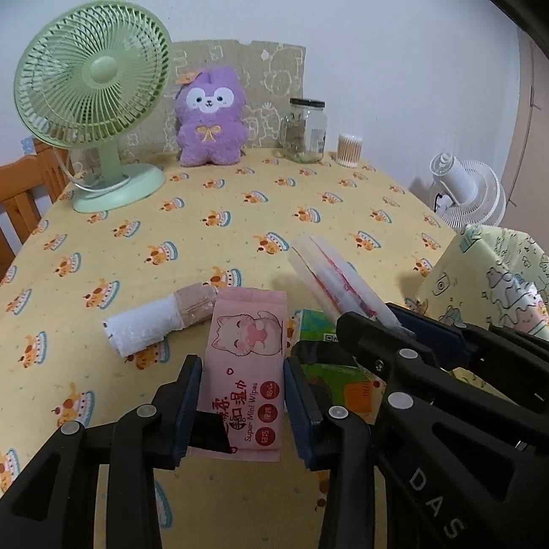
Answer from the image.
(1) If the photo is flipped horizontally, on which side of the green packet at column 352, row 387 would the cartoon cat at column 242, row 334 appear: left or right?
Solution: Right
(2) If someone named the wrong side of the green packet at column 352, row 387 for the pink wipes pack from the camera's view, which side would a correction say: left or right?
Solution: Left
